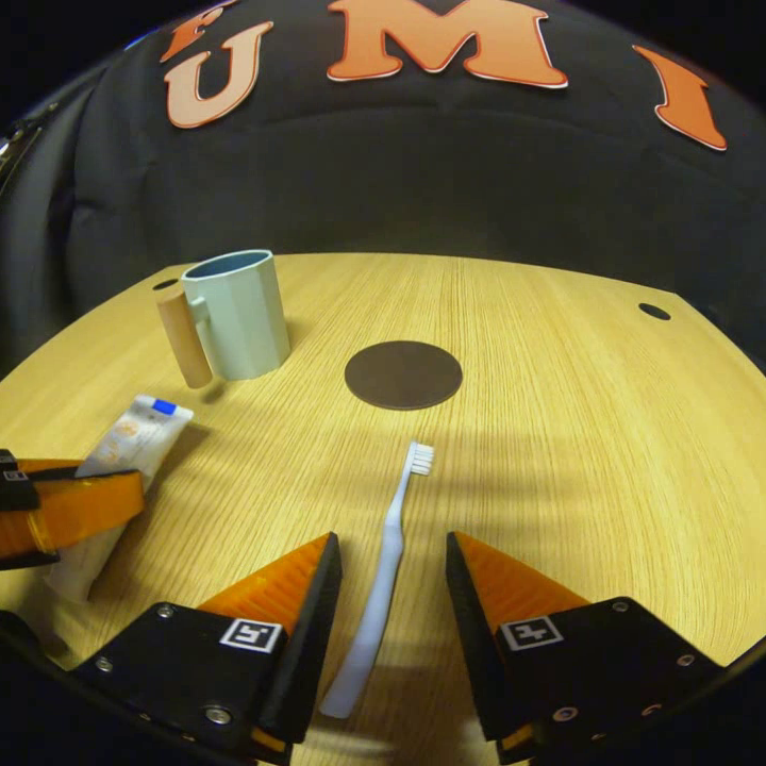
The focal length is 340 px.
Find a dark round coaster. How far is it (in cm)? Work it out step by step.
Position in the image: (401, 373)
Edge pixels: (345, 375), (461, 375)
Size in pixels = 461 - 345 = 116 px
Physical size ≈ 9.0 cm
Distance = focal length * physical size / size in pixels = 340 * 9.0 / 116 = 26.4 cm
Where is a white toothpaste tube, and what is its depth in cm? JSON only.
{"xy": [142, 437], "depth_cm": 16.4}
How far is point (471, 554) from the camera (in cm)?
11.7
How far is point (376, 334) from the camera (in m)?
0.312
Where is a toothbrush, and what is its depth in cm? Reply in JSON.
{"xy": [372, 620], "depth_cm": 11.3}
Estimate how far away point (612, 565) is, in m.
0.129
